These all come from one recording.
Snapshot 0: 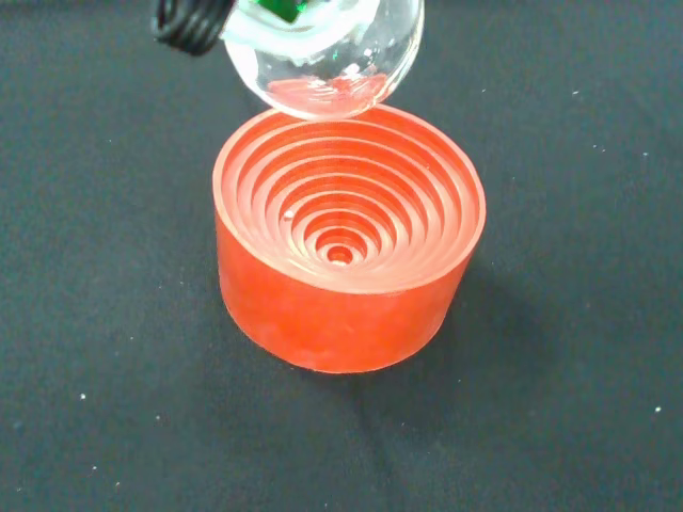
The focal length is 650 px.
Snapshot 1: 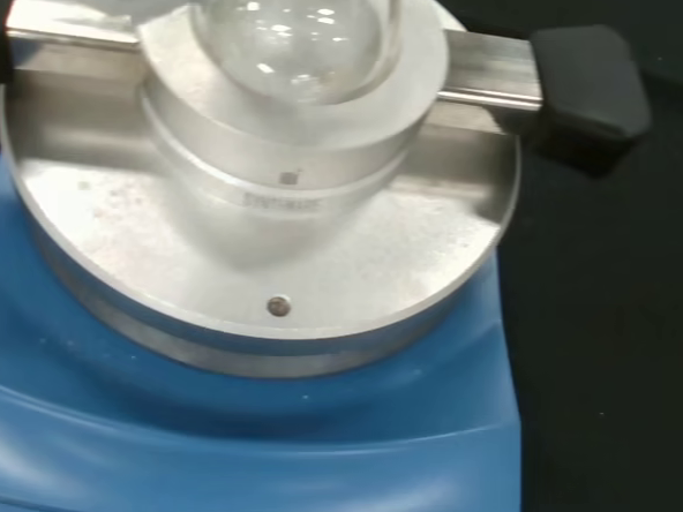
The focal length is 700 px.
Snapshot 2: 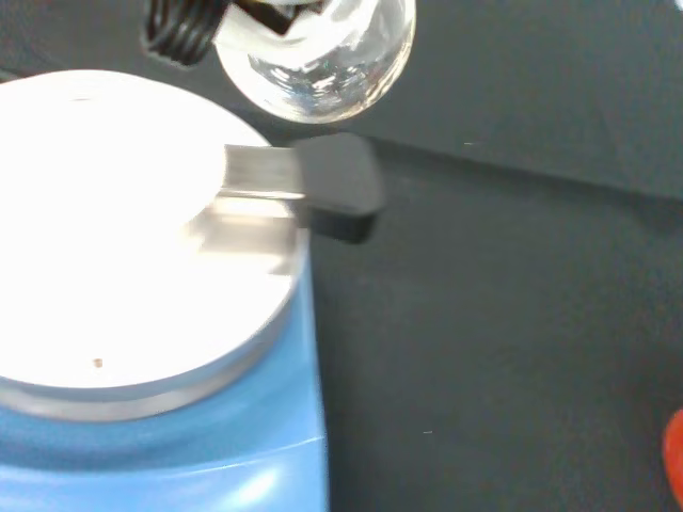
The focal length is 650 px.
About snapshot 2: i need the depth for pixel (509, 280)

Approx. 38.4cm.

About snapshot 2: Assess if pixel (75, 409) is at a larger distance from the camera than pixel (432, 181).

Nope.

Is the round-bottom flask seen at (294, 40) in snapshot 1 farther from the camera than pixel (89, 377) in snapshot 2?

Nope.

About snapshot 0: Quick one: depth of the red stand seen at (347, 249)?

Approx. 26.8cm.

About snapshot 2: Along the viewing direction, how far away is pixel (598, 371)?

Approx. 36.2cm.

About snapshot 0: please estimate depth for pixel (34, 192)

Approx. 27.1cm.

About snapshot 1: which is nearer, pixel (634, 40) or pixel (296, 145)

Pixel (296, 145).

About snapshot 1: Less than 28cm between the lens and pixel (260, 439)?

Yep.

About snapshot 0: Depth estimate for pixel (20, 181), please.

Approx. 27.3cm.

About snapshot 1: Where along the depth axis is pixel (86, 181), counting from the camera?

Approx. 17.1cm.

